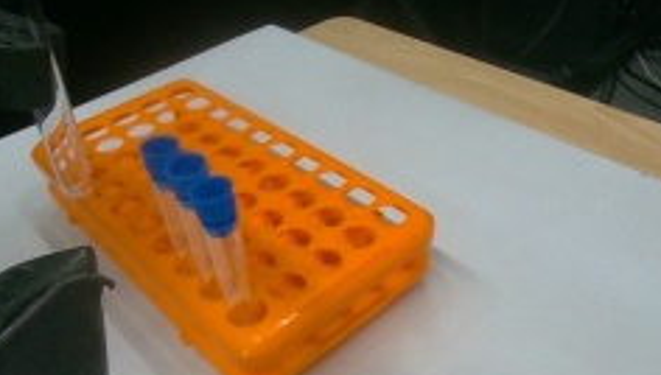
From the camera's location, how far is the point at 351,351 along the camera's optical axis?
300 millimetres

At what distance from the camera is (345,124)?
1.550 feet

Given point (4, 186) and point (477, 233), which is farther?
point (4, 186)

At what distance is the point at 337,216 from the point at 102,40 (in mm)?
980

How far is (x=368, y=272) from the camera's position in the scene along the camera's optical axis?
0.921 ft

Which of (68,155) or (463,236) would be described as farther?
(463,236)

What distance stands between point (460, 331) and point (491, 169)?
143mm

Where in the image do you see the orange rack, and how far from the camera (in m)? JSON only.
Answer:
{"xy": [331, 250], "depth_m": 0.291}

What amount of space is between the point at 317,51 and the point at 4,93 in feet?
1.286

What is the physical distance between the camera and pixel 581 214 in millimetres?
367

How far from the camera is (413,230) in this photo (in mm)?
295

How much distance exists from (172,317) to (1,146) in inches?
11.00

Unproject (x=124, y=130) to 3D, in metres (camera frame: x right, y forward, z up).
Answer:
(-0.134, 0.402, 0.037)

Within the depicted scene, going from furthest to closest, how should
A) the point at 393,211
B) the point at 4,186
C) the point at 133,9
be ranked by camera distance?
the point at 133,9 → the point at 4,186 → the point at 393,211

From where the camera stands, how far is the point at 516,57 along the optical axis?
1.630 meters

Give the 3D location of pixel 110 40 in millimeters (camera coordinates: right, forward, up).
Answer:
(-411, 1165, 273)

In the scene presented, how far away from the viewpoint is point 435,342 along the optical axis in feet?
0.982

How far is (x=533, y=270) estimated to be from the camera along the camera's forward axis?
33.3 cm
